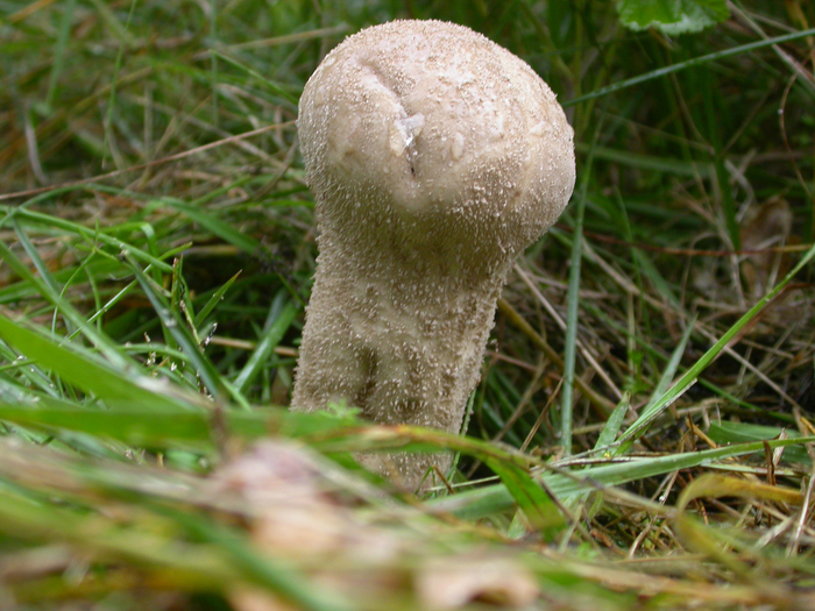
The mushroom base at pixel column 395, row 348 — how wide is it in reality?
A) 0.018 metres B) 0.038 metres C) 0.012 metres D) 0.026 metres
B) 0.038 metres
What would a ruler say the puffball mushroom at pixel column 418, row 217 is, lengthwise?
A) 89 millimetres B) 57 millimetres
A) 89 millimetres
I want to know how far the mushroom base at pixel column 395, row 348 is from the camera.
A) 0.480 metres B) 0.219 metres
B) 0.219 metres
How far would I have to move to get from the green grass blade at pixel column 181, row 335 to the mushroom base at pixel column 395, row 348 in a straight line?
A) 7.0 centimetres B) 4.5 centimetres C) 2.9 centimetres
B) 4.5 centimetres
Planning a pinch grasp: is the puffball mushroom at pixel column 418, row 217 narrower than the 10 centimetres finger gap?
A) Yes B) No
A) Yes
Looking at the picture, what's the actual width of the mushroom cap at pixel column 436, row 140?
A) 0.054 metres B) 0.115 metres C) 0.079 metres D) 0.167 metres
A) 0.054 metres
